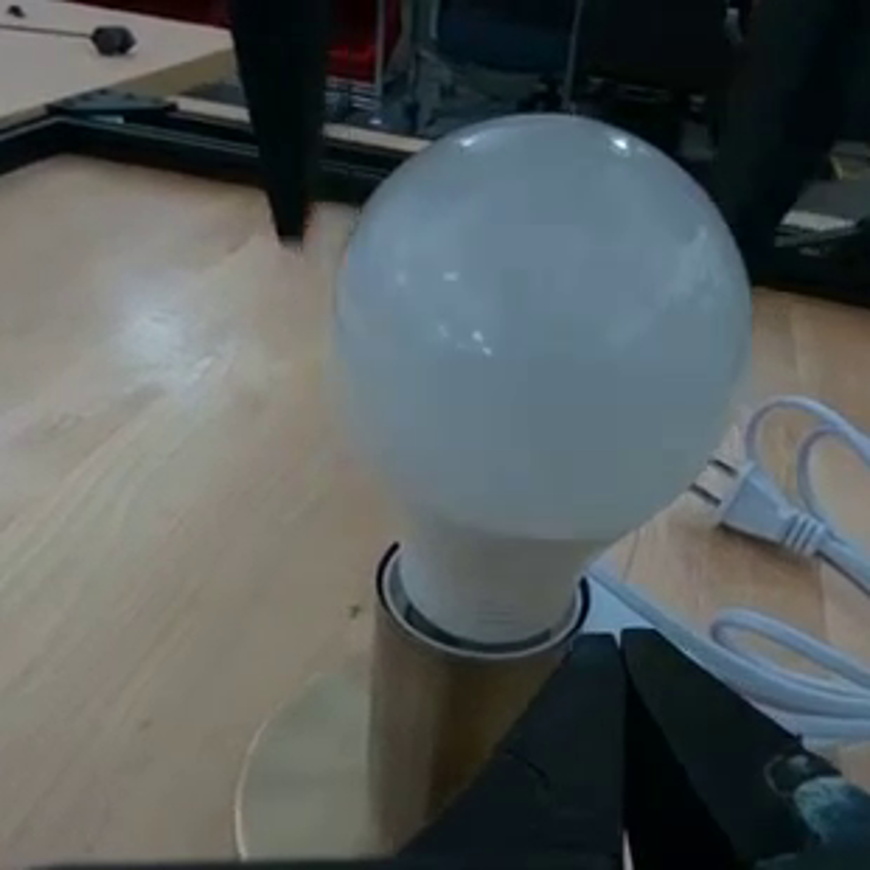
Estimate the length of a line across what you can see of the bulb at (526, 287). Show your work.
Real span ≈ 5.8 cm
Opposite edges: (472, 126), (610, 539)
Span in pixels = sqrt((610 - 472)^2 + (539 - 126)^2) = 435 px
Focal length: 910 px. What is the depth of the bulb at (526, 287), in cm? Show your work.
Depth = focal length * real span / span in pixels = 910 * 5.8 / 435 = 12.1 cm
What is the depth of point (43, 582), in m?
0.266
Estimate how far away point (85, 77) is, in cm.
73.2
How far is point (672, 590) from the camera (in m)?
0.302
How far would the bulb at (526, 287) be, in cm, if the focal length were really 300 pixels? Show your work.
Depth = focal length * real span / span in pixels = 300 * 5.8 / 435 = 4.0 cm
